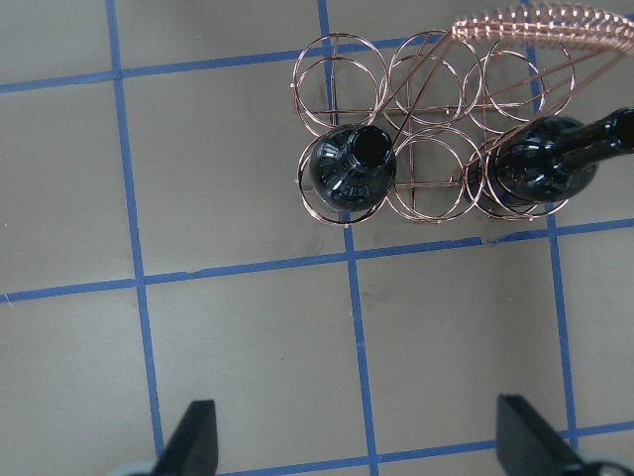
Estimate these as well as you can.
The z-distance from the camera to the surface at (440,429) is 530 mm.
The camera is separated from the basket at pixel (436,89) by 525 mm.
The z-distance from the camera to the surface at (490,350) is 529 mm.
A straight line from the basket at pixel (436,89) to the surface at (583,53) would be 177 mm long.
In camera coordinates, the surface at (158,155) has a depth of 521 mm.
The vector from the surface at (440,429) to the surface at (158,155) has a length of 453 mm.
